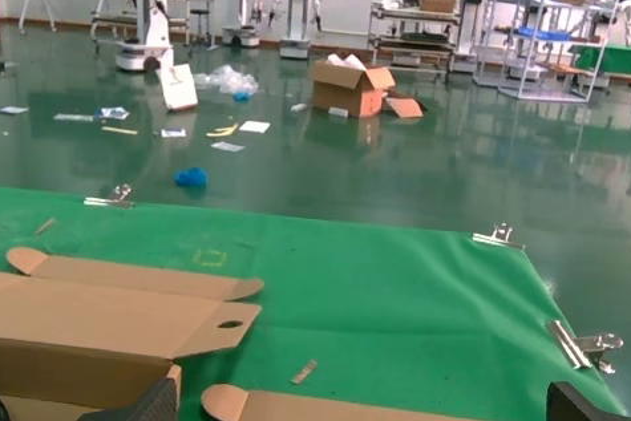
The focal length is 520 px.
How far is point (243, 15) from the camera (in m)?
6.485
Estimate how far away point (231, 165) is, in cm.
312.3
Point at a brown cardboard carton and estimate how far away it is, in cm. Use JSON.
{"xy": [432, 1], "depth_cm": 600.1}
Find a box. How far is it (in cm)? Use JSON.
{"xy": [347, 88], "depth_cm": 428.8}
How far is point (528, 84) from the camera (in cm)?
599.9
